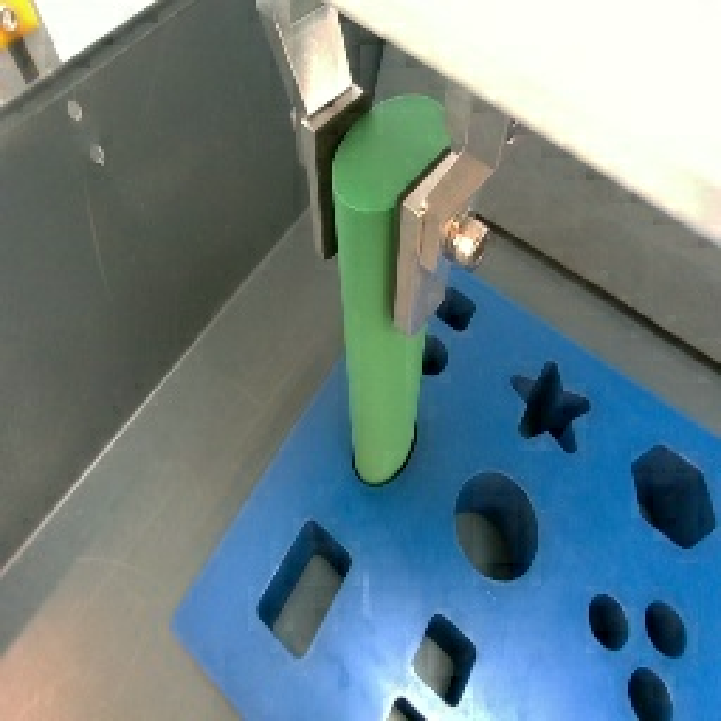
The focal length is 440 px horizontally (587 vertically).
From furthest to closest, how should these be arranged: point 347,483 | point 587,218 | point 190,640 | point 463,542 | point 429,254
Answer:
point 587,218 > point 463,542 > point 347,483 > point 190,640 > point 429,254

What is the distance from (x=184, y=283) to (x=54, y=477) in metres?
0.12

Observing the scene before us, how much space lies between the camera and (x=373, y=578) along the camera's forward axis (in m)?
0.21

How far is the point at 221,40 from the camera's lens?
28.8cm

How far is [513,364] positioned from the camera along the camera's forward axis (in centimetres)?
26.6

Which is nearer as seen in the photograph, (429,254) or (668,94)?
(668,94)

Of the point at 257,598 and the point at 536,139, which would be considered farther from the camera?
the point at 536,139

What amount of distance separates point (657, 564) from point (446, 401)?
0.12 metres

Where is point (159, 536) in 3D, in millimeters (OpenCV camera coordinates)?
(-120, 82, 271)

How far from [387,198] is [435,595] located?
154mm

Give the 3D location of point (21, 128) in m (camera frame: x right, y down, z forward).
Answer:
(-0.166, -0.087, 0.219)

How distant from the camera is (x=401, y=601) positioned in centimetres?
21.0

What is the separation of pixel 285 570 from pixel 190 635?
0.05 m

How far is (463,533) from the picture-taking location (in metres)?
0.27

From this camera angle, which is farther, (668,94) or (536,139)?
(536,139)

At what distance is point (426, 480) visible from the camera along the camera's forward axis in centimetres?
23.5

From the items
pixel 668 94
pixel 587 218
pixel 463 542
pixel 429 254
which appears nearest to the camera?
pixel 668 94

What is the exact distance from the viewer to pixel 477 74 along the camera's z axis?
79 mm

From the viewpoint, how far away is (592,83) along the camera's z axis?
0.07 meters

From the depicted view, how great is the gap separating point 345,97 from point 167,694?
0.24m

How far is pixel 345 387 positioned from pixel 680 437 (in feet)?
0.63

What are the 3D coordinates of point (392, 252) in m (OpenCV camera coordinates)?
(0.011, -0.023, 0.125)

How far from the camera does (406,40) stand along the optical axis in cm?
8.5
